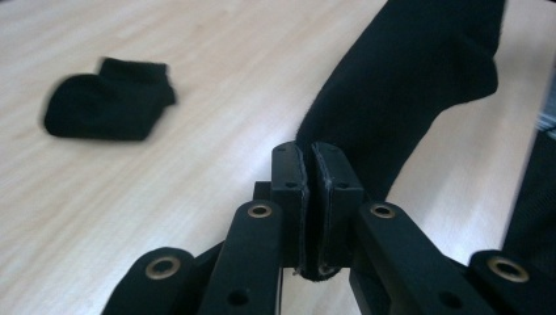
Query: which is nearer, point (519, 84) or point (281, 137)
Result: Point (281, 137) is closer to the camera.
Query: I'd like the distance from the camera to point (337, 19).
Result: It's 0.346 m away.
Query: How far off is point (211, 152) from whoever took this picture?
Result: 0.231 m.
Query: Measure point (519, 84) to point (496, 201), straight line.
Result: Just about 0.148 m.
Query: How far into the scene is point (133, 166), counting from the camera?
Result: That's 0.224 m.
